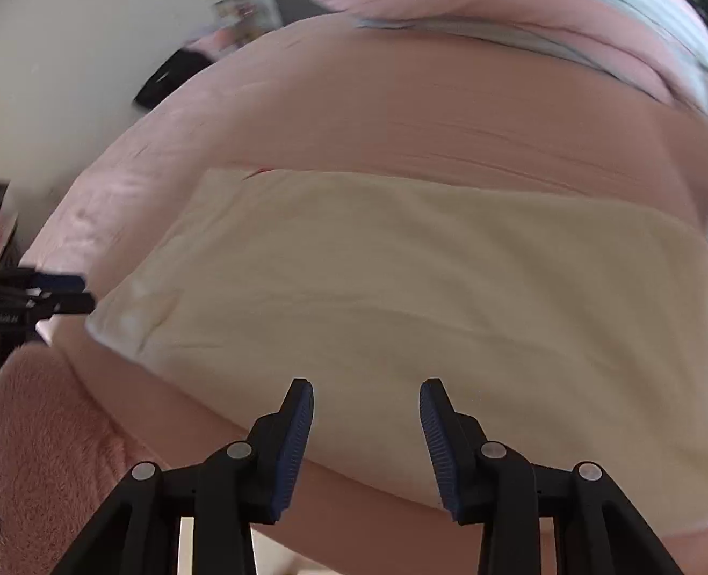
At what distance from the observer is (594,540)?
0.038 meters

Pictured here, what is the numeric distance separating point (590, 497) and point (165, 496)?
102 mm

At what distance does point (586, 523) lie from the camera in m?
0.044

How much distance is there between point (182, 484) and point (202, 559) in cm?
3.0

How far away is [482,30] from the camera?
52.5cm

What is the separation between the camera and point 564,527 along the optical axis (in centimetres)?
5.3

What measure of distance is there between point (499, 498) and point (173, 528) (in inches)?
3.06

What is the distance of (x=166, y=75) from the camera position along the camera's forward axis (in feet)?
5.073

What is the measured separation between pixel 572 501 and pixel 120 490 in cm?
11.0

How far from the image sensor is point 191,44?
1646 millimetres

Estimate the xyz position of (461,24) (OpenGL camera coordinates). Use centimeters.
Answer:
(22.6, 58.5, -53.6)

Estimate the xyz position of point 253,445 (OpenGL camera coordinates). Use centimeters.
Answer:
(-2.7, -4.1, -7.8)

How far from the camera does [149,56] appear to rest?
145.0cm

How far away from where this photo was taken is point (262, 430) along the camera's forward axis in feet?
0.278

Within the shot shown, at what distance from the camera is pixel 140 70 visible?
4.767 ft

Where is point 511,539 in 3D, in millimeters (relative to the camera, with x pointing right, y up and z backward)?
(29, -47, -44)
